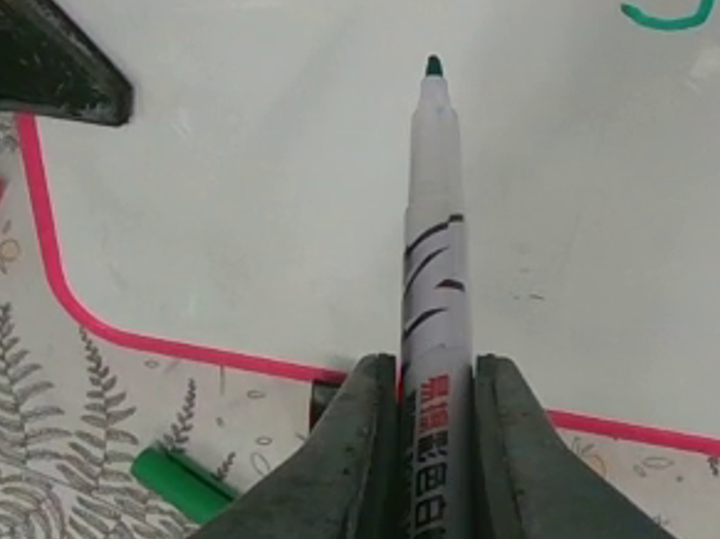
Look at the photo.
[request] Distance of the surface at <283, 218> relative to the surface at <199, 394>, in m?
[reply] Best guess: 0.085 m.
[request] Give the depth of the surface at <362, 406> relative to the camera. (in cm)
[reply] The depth is 12.3 cm.
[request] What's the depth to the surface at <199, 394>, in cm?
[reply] Somewhere near 36.3 cm.
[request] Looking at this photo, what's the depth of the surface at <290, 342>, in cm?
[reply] The depth is 33.4 cm.
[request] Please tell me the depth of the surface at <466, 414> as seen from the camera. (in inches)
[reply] 5.0 in, roughly.
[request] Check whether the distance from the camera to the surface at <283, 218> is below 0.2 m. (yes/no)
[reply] No
